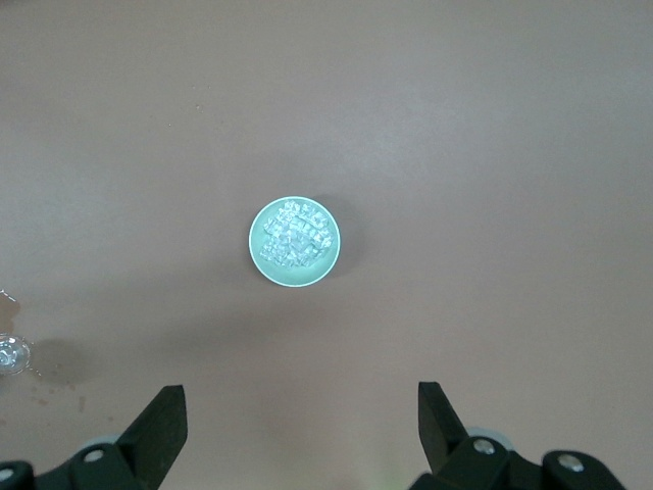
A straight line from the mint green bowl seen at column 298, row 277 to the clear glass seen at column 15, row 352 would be 50.1 cm long.
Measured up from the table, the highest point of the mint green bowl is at 4.0 cm.
